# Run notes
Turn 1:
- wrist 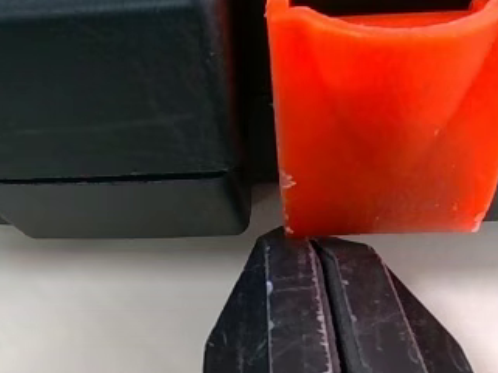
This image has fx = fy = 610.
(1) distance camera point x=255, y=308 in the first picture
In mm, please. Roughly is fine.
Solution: 72
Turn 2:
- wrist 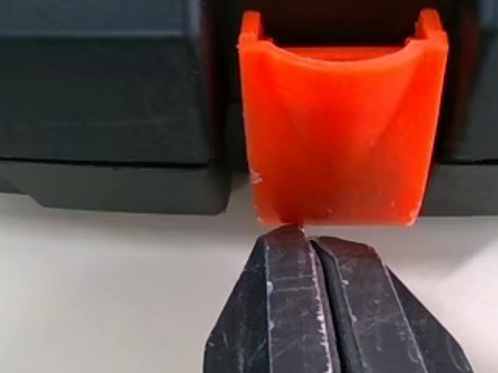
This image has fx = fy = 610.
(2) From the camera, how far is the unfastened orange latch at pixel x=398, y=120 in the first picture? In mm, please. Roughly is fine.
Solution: 66
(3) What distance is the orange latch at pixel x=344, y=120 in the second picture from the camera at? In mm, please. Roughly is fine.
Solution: 83
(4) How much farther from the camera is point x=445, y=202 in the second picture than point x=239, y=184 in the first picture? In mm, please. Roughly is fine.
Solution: 23
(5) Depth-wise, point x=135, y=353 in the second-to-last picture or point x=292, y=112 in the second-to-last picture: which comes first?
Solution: point x=292, y=112 in the second-to-last picture
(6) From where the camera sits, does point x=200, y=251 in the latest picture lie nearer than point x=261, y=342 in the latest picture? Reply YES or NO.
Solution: NO.
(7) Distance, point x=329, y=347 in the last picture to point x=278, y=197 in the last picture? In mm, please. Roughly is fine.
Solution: 31
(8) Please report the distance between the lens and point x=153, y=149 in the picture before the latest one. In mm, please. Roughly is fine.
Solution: 76
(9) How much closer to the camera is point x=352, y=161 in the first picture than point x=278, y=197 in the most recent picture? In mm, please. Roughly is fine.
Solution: 22
